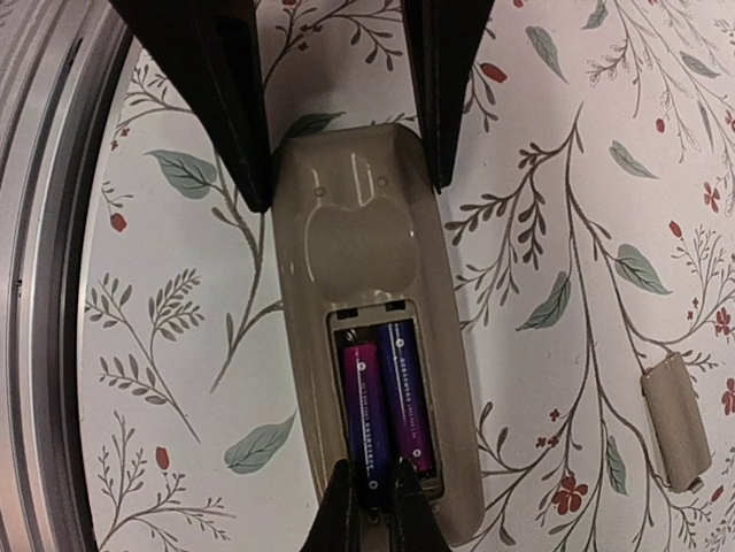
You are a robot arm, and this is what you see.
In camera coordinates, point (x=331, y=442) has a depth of 9.8 centimeters.
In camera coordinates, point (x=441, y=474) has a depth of 9.6 centimeters.
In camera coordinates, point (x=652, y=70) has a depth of 14.1 centimeters.
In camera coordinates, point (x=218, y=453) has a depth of 11.6 centimeters.
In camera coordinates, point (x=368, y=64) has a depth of 13.6 centimeters.
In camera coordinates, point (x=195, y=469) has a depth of 11.4 centimeters.
